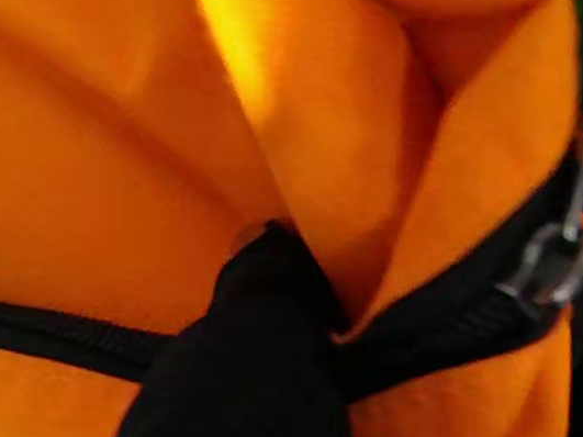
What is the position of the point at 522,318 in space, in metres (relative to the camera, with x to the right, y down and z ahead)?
(0.032, 0.014, 0.078)

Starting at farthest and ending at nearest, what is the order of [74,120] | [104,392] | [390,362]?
[74,120] → [104,392] → [390,362]

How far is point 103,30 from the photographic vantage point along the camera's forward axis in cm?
14.1

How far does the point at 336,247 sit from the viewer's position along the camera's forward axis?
0.098m

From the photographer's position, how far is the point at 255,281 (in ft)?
0.311

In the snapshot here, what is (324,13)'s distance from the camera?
9.4cm

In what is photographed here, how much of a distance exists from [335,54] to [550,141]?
0.036m

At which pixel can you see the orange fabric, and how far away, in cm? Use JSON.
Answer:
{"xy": [58, 118], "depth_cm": 14.9}

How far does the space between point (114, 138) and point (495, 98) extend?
0.299ft

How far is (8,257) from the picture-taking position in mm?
148

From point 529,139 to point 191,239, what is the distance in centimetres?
8.0

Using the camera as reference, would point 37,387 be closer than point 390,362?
No

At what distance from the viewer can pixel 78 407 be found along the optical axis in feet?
0.418

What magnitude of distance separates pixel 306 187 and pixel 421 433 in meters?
0.042

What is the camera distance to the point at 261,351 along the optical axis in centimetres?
7.7

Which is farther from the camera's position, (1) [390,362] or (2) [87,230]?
(2) [87,230]

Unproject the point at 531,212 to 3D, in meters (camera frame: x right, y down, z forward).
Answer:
(0.033, -0.001, 0.078)

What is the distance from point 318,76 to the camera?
9.4 centimetres
